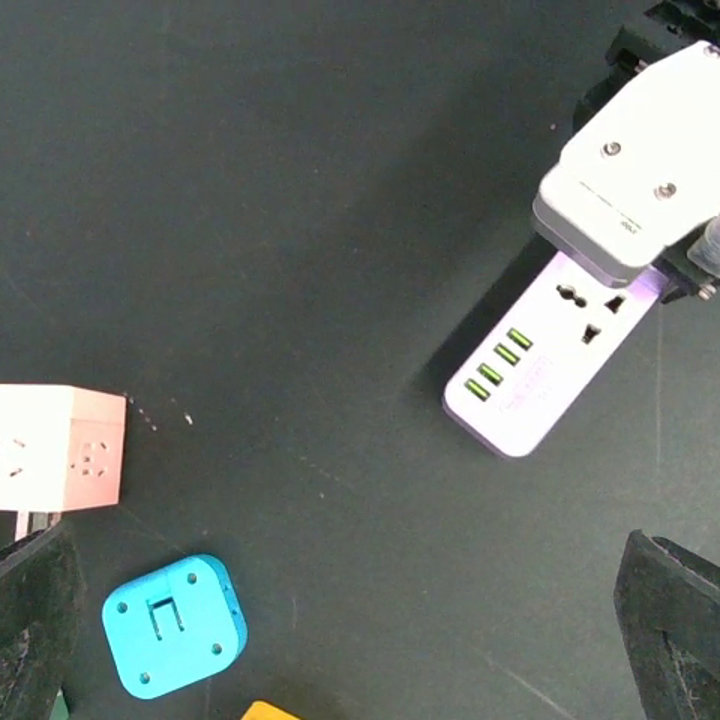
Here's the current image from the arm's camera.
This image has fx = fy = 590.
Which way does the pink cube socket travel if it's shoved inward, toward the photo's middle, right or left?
right
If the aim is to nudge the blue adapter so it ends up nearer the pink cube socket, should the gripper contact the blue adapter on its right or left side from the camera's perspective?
right
